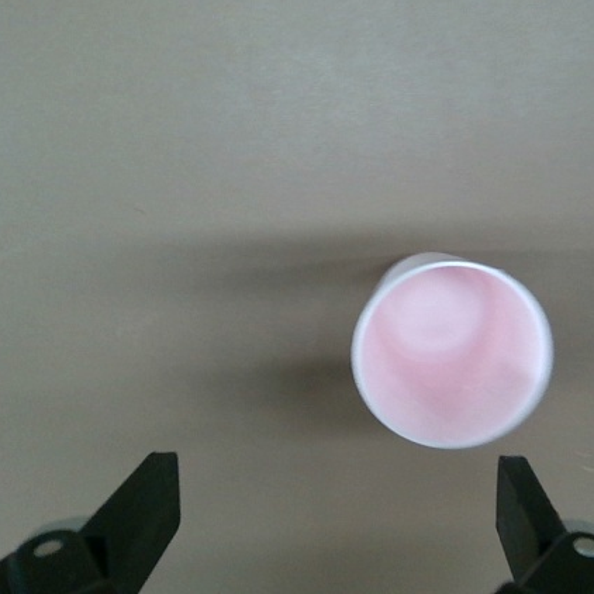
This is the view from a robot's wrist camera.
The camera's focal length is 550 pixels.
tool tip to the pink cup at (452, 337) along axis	12.6 cm.
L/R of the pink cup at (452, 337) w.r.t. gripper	Right.
